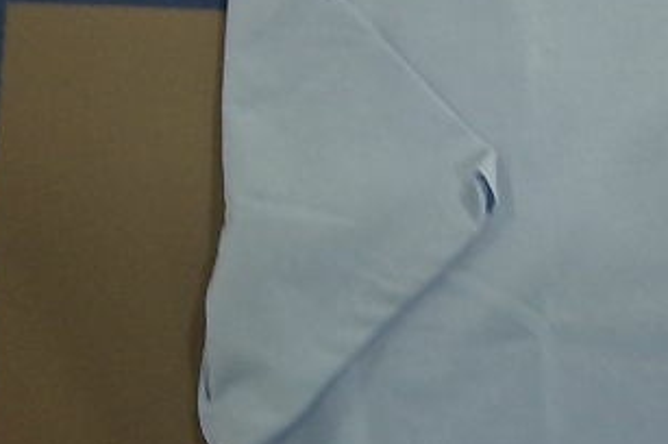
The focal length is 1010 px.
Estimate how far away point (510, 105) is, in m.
0.48
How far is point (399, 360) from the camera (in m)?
0.44
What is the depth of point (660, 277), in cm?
47.5
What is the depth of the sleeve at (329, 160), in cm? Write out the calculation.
Real size ≈ 12.3 cm
Opposite edges: (225, 154), (494, 172)
Size in the image = √((494 − 225)² + (172 − 154)²) = 270 px
Distance from the camera = focal length × real size / size in the image = 1010 × 12.3 / 270 = 46.0 cm
